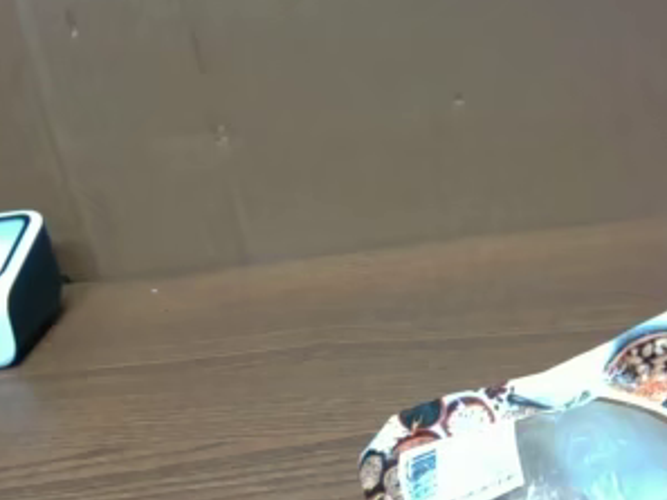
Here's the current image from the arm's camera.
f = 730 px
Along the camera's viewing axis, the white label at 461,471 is 0.265 m out.
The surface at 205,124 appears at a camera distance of 0.605 m.
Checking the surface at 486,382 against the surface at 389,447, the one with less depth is the surface at 389,447.
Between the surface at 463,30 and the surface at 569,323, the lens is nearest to the surface at 569,323.
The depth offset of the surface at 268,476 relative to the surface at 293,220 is -0.250 m.
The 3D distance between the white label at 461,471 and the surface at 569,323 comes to 0.235 m.
